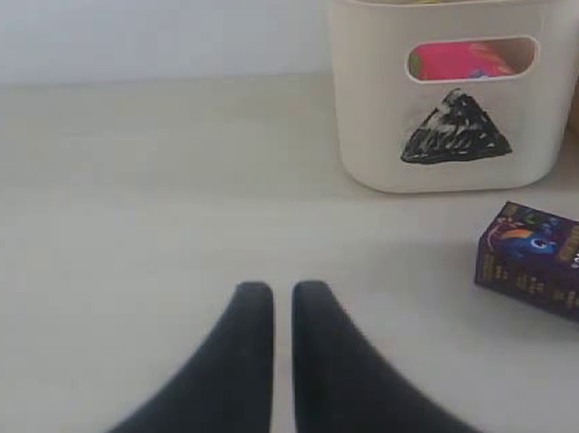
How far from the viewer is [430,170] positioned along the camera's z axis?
1.546 feet

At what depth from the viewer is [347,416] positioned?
0.242 feet

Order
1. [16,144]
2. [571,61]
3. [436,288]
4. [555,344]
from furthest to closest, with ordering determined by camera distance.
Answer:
[16,144]
[571,61]
[436,288]
[555,344]

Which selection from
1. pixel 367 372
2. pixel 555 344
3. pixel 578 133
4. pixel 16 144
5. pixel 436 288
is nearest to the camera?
pixel 367 372

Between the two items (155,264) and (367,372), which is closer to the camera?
(367,372)

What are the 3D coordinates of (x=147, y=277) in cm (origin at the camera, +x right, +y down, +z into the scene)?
(-9.2, 4.0, 43.8)

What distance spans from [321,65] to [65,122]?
0.26 m

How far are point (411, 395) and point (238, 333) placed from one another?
0.03 metres

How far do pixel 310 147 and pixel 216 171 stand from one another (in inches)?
3.25

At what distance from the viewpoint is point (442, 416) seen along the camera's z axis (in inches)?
2.90

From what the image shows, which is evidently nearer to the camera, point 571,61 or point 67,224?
point 571,61

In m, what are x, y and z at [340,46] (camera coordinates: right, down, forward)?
(0.034, -0.113, 0.441)

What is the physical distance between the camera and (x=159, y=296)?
0.42 metres

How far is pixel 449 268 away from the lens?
42.2cm

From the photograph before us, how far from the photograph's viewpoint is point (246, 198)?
505 millimetres

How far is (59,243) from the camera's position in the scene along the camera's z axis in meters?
0.47

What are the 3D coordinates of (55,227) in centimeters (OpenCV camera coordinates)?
(-17.2, 0.8, 49.3)

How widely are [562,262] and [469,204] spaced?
0.12 metres

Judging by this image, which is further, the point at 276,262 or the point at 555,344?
the point at 276,262

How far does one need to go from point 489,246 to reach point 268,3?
37.9 centimetres

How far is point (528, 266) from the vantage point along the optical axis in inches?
14.71

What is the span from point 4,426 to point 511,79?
0.35 m

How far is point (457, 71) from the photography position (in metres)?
0.45
